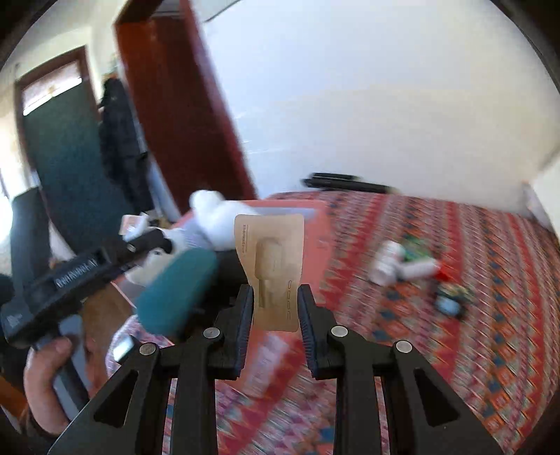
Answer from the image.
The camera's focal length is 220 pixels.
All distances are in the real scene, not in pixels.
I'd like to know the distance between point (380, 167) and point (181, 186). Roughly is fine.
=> 162 centimetres
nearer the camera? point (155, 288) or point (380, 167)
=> point (155, 288)
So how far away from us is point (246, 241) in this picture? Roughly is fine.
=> 13 centimetres
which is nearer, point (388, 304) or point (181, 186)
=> point (388, 304)
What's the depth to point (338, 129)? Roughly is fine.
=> 63 centimetres
